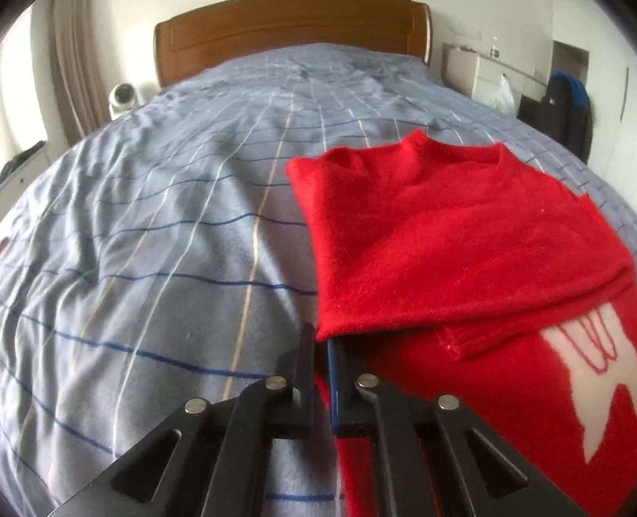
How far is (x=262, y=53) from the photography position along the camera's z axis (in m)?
1.007

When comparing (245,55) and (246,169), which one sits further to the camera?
(245,55)

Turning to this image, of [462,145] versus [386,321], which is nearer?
[386,321]

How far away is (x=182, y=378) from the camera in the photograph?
0.094 meters

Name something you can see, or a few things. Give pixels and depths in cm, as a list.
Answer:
- grey checked duvet (152, 240): 16.2 cm
- small red sweater (445, 248): 13.1 cm

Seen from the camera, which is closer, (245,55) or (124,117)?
(124,117)

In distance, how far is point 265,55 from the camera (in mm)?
986

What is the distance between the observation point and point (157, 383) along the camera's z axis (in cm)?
9.0

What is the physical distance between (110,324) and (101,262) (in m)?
0.073

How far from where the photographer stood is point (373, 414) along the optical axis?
0.064 metres

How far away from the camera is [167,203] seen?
7.46 inches

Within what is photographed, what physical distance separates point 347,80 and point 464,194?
0.802m

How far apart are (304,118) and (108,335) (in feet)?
1.189

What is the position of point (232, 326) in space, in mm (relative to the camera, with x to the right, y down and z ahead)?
(-41, 32, 115)

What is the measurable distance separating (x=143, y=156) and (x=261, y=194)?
25.2cm

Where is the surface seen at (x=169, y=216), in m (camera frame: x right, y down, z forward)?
(-0.117, -0.033, 0.178)

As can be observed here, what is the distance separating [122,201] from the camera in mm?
206

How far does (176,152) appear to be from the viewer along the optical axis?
0.281 m
